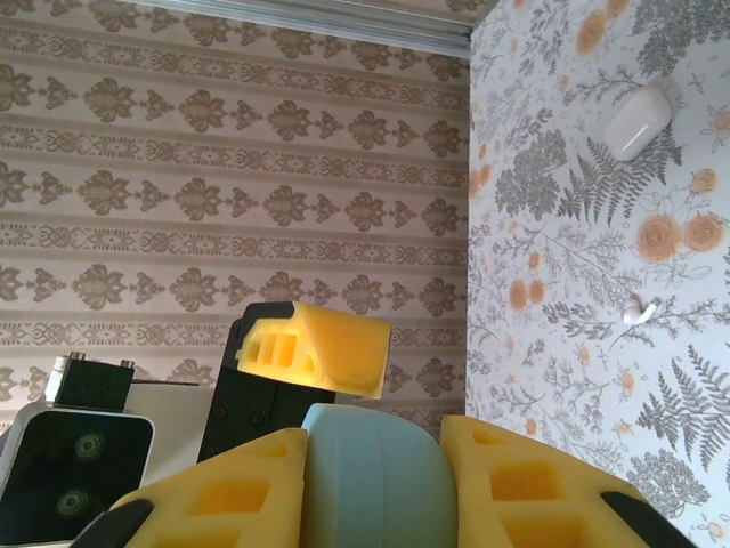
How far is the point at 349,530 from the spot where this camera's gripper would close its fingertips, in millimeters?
26

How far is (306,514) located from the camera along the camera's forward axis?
74 millimetres

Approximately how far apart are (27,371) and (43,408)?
0.630 metres

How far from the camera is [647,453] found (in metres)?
0.378

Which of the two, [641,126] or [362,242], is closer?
[641,126]

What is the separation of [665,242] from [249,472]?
1.330 ft

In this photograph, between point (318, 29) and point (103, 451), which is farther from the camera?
point (318, 29)

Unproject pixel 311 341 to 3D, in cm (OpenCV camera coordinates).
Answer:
(-1.7, 2.0, 13.2)

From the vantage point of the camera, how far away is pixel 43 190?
645mm

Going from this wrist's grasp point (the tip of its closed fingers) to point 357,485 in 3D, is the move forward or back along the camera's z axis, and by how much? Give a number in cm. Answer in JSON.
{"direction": "back", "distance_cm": 2.2}

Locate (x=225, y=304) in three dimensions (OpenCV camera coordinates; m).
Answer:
(-0.227, 0.048, 0.706)

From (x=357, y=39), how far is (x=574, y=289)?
568 mm

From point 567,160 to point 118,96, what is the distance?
64.8cm

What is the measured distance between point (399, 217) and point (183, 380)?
44.2 cm

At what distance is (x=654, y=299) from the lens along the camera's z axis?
0.379m

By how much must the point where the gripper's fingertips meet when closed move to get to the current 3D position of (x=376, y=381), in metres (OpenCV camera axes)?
(0.001, -0.004, 0.035)

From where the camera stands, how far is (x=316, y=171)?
0.747 meters

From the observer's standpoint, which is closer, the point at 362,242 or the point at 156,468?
the point at 156,468

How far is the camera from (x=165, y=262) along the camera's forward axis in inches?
27.01

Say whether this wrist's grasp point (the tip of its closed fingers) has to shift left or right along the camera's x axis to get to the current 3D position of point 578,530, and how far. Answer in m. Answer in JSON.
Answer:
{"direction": "right", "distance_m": 0.027}

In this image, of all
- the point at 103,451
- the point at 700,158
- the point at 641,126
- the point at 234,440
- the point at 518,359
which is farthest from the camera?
the point at 518,359

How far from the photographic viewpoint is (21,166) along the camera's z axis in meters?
0.638

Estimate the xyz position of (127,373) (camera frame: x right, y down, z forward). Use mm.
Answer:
(-94, 39, 172)

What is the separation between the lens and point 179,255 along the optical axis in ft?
2.267

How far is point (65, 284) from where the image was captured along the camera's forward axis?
650mm

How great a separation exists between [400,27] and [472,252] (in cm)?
41.3

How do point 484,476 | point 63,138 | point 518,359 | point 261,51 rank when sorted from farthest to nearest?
point 261,51, point 63,138, point 518,359, point 484,476
